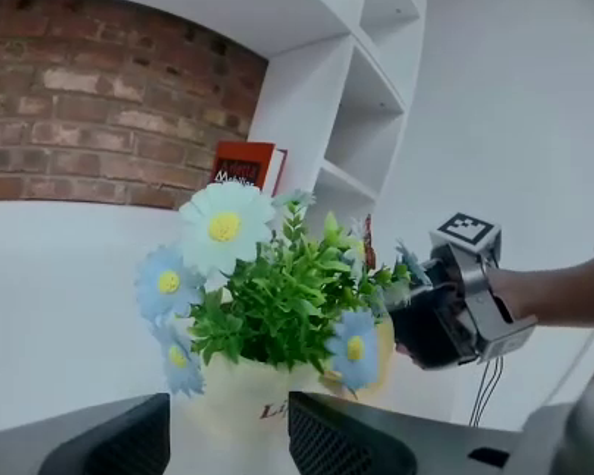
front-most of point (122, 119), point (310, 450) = point (310, 450)
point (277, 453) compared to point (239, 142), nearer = point (277, 453)
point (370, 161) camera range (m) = 0.63
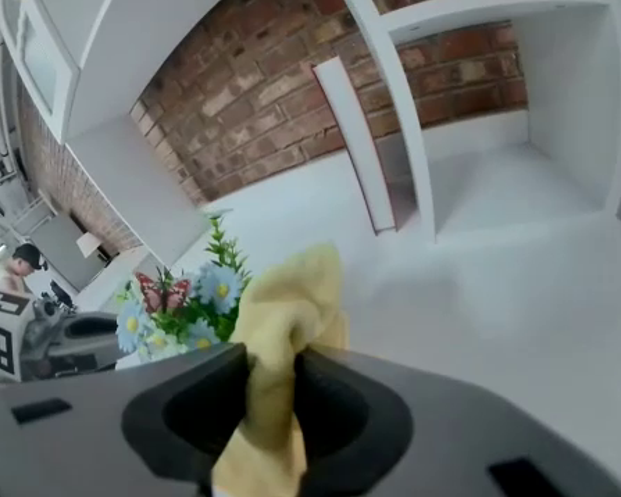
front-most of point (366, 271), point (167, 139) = point (366, 271)
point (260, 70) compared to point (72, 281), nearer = point (260, 70)
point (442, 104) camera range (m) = 0.38
